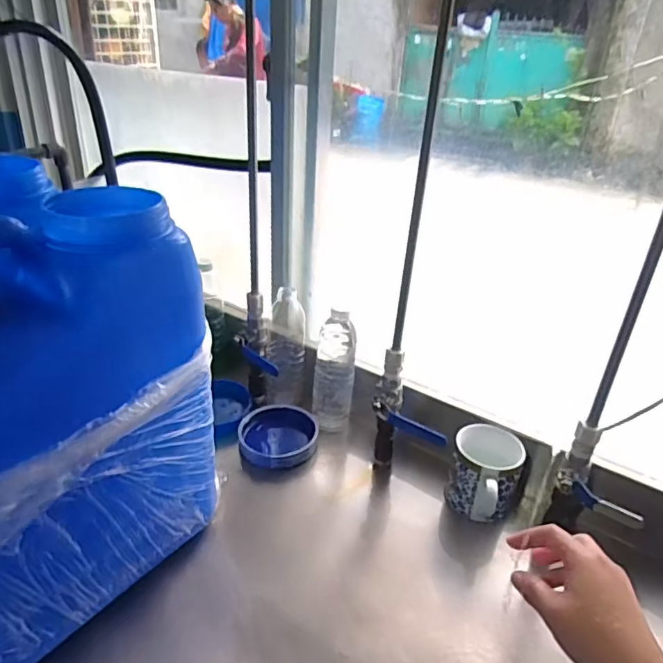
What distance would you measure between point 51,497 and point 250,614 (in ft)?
0.897

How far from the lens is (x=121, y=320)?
0.484 meters

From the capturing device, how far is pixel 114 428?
0.470 metres

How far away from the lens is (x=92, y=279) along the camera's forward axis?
1.516ft

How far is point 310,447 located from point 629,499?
0.433 meters

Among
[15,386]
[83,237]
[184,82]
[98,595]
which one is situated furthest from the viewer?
[184,82]

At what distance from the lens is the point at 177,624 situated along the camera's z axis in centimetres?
59.4

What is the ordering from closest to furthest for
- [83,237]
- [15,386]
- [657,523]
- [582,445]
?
[15,386], [83,237], [582,445], [657,523]

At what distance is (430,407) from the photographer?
86.2cm

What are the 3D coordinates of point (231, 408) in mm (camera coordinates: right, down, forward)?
(-167, 128, 904)

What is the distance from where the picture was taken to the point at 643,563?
0.706 m

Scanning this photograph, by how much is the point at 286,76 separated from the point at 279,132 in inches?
3.31

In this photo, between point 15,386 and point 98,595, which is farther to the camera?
point 98,595

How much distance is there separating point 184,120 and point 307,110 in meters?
0.320

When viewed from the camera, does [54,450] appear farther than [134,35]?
No

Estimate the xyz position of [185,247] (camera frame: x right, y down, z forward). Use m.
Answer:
(-0.144, -0.082, 0.530)

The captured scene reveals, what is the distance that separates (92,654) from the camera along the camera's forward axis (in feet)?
1.847

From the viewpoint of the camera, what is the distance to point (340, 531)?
90.5 cm

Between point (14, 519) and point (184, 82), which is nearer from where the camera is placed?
point (14, 519)

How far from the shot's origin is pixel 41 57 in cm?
116.2

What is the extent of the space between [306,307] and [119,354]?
21.15 inches

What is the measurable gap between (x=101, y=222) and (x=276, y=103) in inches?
17.94

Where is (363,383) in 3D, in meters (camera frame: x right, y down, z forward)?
(0.051, 0.083, 0.860)
